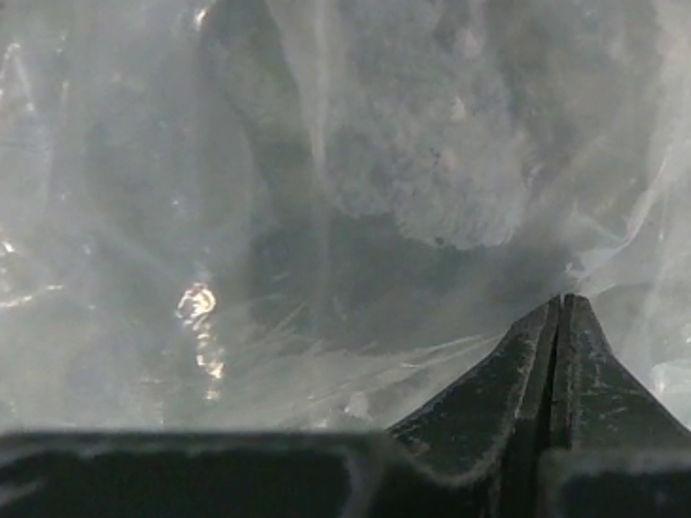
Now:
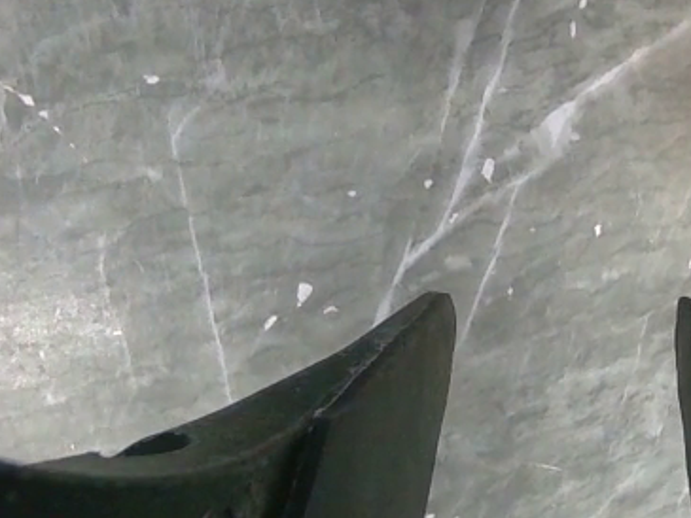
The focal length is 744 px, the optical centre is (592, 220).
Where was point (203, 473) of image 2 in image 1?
on the gripper
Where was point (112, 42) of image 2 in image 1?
out of view
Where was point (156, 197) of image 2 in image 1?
out of view
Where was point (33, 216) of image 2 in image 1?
out of view
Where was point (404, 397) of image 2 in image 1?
on the gripper
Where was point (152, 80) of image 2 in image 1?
out of view
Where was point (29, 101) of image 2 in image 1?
out of view
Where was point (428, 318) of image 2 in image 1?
on the gripper
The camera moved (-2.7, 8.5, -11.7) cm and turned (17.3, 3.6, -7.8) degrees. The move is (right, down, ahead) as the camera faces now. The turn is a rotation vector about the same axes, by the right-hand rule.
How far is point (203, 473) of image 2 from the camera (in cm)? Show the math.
In image 1: it moves with the camera, so can't triangulate
Depth by eye: about 6.2 cm
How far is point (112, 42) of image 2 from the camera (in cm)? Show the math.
In image 1: out of view, so can't triangulate
Depth by eye: about 18.0 cm
